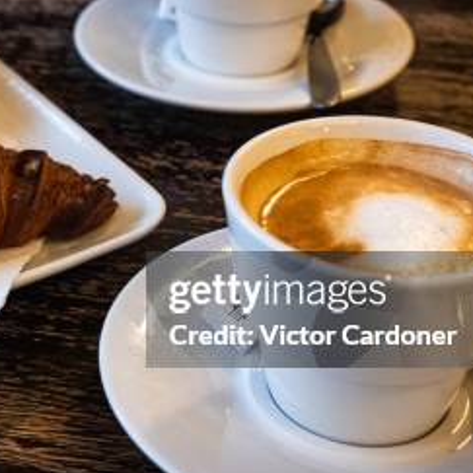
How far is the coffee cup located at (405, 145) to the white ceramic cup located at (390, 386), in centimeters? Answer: 8.1 cm.
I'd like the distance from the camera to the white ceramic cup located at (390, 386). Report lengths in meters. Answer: 0.461 m.
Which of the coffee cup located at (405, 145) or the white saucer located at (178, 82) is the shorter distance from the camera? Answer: The coffee cup.
